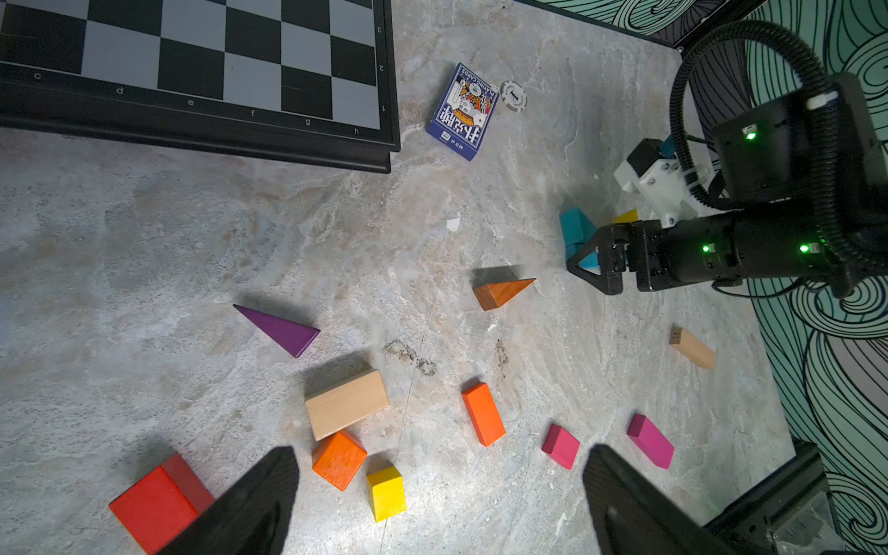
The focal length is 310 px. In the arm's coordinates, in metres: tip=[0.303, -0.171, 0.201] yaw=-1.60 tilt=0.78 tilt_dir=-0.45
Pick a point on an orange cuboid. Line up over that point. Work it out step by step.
Orange cuboid: pixel (483, 414)
Going straight down, the gripper lands at: (360, 399)
Gap right in the image ≈ 0.119 m
Gap up in the image ≈ -0.020 m
Image right, in the arm's axes = (cos(yaw), sin(yaw)) = (cos(-1.60), sin(-1.60)) = (-0.029, -1.000)
Image up, in the arm's axes = (-sin(yaw), cos(yaw)) = (1.000, -0.029)
Move = gap right * image right + gap up * image up = 0.119 * (-0.029, -1.000) + (-0.020) * (1.000, -0.029) = (-0.023, -0.118) m
Target = tip + move = (0.303, -0.171) + (-0.023, -0.118) = (0.280, -0.289) m
Distance to move = sqrt((-0.023)^2 + (-0.118)^2) = 0.120 m
Lined up to begin with (within 0.02 m)? 0.120 >= 0.02, so no
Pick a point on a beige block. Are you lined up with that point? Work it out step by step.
Beige block: pixel (346, 403)
Going straight down, the gripper lands at: (360, 399)
Gap right in the image ≈ -0.010 m
Gap up in the image ≈ -0.002 m
Image right, in the arm's axes = (cos(yaw), sin(yaw)) = (cos(-1.60), sin(-1.60)) = (-0.029, -1.000)
Image up, in the arm's axes = (-sin(yaw), cos(yaw)) = (1.000, -0.029)
Move = gap right * image right + gap up * image up = -0.010 * (-0.029, -1.000) + (-0.002) * (1.000, -0.029) = (-0.002, 0.010) m
Target = tip + move = (0.303, -0.171) + (-0.002, 0.010) = (0.301, -0.161) m
Distance to move = sqrt((-0.002)^2 + 0.010^2) = 0.010 m
Lined up (within 0.02 m)? 0.010 < 0.02, so yes
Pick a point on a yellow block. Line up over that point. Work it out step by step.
Yellow block: pixel (386, 493)
Going straight down, the gripper lands at: (360, 399)
Gap right in the image ≈ 0.024 m
Gap up in the image ≈ -0.066 m
Image right, in the arm's axes = (cos(yaw), sin(yaw)) = (cos(-1.60), sin(-1.60)) = (-0.029, -1.000)
Image up, in the arm's axes = (-sin(yaw), cos(yaw)) = (1.000, -0.029)
Move = gap right * image right + gap up * image up = 0.024 * (-0.029, -1.000) + (-0.066) * (1.000, -0.029) = (-0.067, -0.022) m
Target = tip + move = (0.303, -0.171) + (-0.067, -0.022) = (0.236, -0.193) m
Distance to move = sqrt((-0.067)^2 + (-0.022)^2) = 0.071 m
Lined up to begin with (within 0.02 m)? 0.071 >= 0.02, so no
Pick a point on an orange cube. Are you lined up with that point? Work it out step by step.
Orange cube: pixel (339, 460)
Going straight down, the gripper lands at: (360, 399)
Gap right in the image ≈ -0.013 m
Gap up in the image ≈ -0.039 m
Image right, in the arm's axes = (cos(yaw), sin(yaw)) = (cos(-1.60), sin(-1.60)) = (-0.029, -1.000)
Image up, in the arm's axes = (-sin(yaw), cos(yaw)) = (1.000, -0.029)
Move = gap right * image right + gap up * image up = -0.013 * (-0.029, -1.000) + (-0.039) * (1.000, -0.029) = (-0.039, 0.014) m
Target = tip + move = (0.303, -0.171) + (-0.039, 0.014) = (0.264, -0.157) m
Distance to move = sqrt((-0.039)^2 + 0.014^2) = 0.041 m
Lined up (within 0.02 m)? 0.041 >= 0.02, so no
